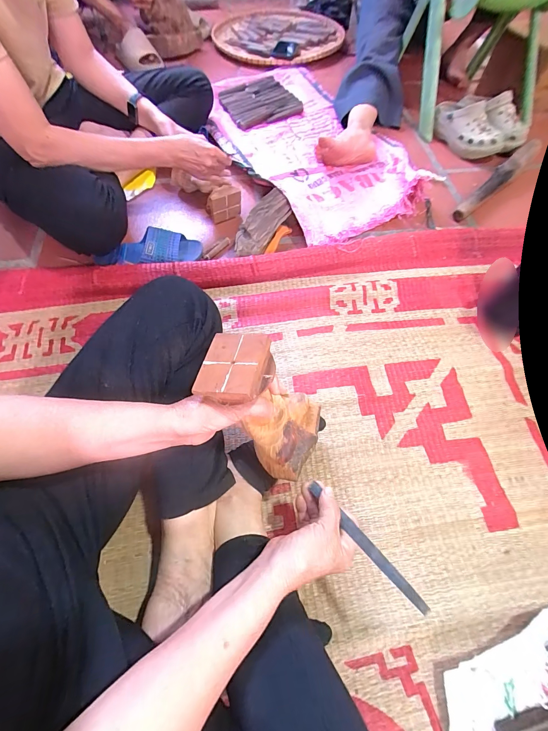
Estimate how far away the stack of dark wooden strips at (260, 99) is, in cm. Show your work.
Edges: (228, 114), (292, 93)
Real size ~ 21.3 cm
Size in pixels = sqrt((292 - 228)**2 + (114 - 93)**2) = 67 px
Focal length ~ 310 px
Distance = focal length * real size / size in pixels = 310 * 21.3 / 67 = 98.6 cm
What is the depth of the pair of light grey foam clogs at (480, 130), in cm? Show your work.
Edges: (433, 129), (528, 129)
Real size ~ 25.9 cm
Size in pixels = 528 - 433 = 95 px
Distance = focal length * real size / size in pixels = 310 * 25.9 / 95 = 84.5 cm
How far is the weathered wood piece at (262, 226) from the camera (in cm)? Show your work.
Edges: (282, 193), (237, 256)
Real size ~ 17.1 cm
Size in pixels = sqrt((282 - 237)**2 + (256 - 193)**2) = 77 px
Distance = focal length * real size / size in pixels = 310 * 17.1 / 77 = 68.8 cm
